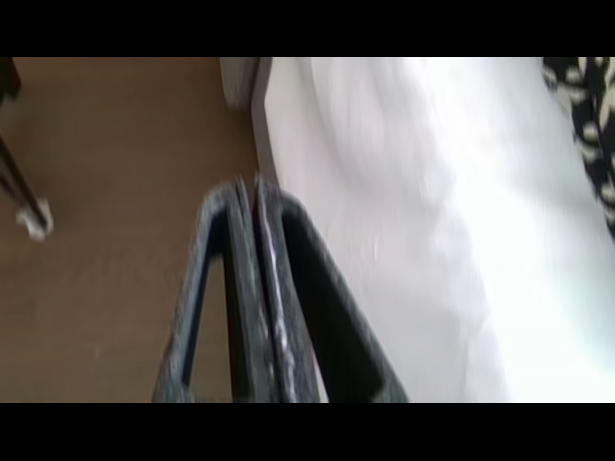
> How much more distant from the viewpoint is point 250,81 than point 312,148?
Depth difference is 11.6 in.
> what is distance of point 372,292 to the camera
I'd estimate 14.1 in.
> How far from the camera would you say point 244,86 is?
Roughly 29.3 in from the viewpoint.
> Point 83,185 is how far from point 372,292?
They're about 23.1 in apart.
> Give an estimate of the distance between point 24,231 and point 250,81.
Approximately 14.0 in.
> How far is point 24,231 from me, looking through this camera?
Point 24,231 sits about 30.9 in away.
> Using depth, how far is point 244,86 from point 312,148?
roughly 13.2 in
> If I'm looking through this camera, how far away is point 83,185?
It's 32.5 in away.
